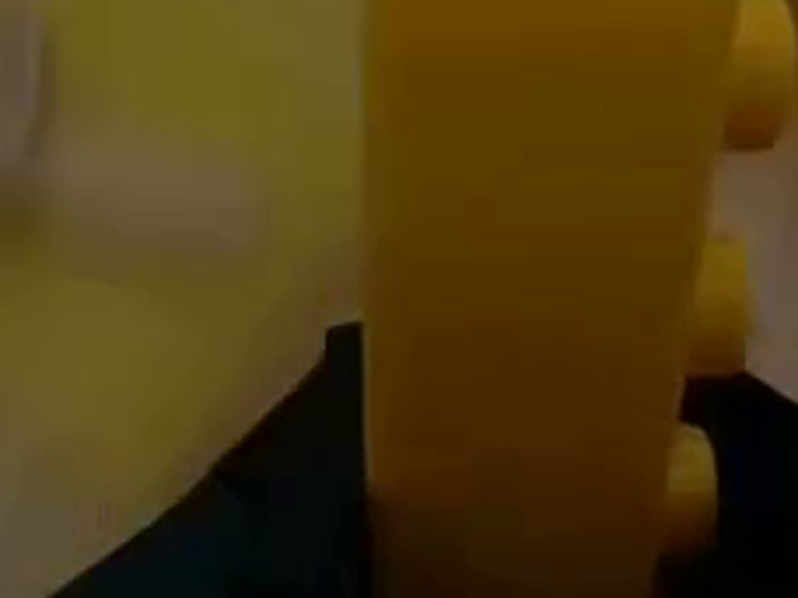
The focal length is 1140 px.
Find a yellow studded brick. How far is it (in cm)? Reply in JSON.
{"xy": [537, 253], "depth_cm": 6.8}
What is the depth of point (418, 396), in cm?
7.2
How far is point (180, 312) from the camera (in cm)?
36.8
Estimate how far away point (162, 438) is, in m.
0.344
